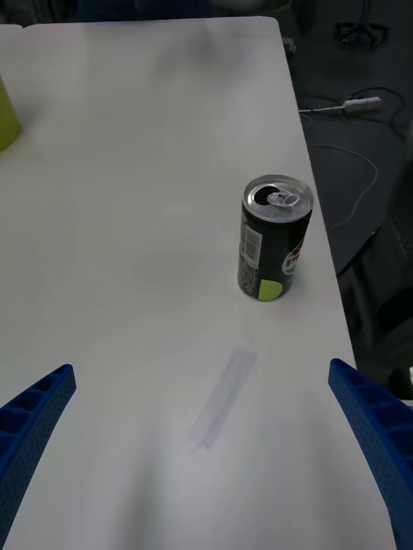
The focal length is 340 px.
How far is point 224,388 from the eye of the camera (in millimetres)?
270

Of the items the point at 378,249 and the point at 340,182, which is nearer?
the point at 378,249

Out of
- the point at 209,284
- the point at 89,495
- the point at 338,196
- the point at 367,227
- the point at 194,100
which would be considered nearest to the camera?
the point at 89,495

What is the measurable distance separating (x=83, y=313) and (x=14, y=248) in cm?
12.8

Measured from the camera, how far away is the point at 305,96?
211.7cm

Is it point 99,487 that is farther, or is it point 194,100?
point 194,100

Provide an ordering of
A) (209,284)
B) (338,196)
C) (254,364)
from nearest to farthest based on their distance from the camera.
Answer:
(254,364), (209,284), (338,196)

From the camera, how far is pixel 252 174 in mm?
430

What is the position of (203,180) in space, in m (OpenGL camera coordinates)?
(-0.002, 0.122, -0.428)

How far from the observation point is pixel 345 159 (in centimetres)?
172.1

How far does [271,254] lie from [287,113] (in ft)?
1.16

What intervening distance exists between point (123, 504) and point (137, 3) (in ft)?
3.14

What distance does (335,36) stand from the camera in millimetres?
2609

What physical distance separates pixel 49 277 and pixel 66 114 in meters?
0.34

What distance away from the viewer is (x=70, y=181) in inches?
17.27

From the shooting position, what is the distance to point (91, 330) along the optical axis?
12.13 inches

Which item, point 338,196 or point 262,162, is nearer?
point 262,162

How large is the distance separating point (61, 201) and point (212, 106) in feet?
0.94

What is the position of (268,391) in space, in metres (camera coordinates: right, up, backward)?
(0.050, -0.091, -0.267)

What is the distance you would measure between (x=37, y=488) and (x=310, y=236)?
1.071ft

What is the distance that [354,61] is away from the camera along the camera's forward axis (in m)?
2.35

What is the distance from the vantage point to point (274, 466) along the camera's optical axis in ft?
0.78

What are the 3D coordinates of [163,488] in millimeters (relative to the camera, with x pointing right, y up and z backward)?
(-29, -147, -232)
